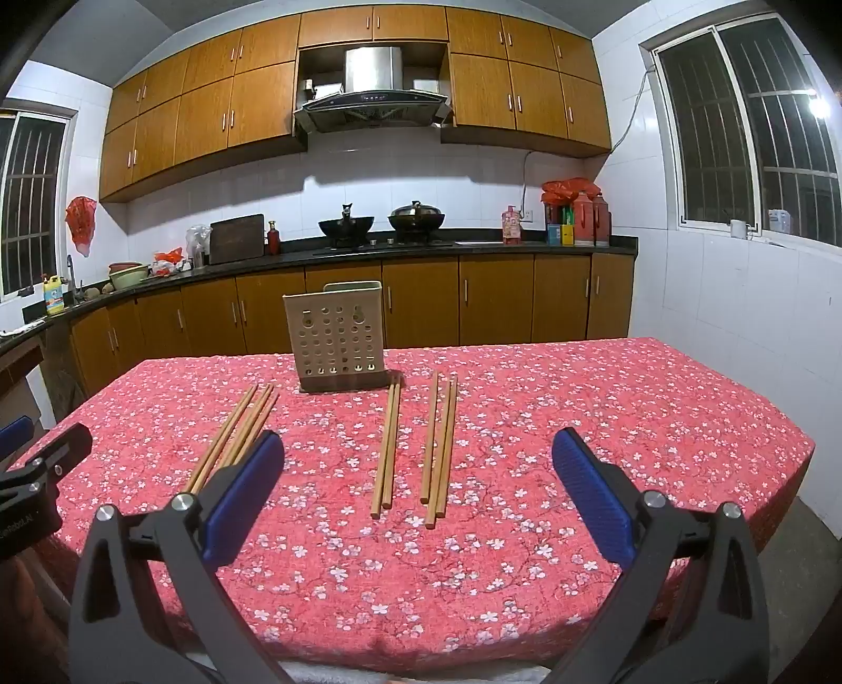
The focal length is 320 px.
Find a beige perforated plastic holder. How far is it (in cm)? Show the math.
Position in the image: (337, 324)
Edge pixels: (291, 340), (382, 333)
Span in pixels = √((382 − 291)² + (340 − 333)²) = 91 px
Real span ≈ 12.8 cm
Distance = focal length × real span ÷ span in pixels = 320 × 12.8 ÷ 91 = 45.0 cm
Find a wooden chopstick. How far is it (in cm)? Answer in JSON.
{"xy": [434, 383], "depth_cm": 46.3}
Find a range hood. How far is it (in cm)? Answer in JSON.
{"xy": [375, 98], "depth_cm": 134.6}
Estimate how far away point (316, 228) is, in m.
1.933
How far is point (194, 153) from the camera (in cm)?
133.5
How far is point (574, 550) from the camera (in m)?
0.183
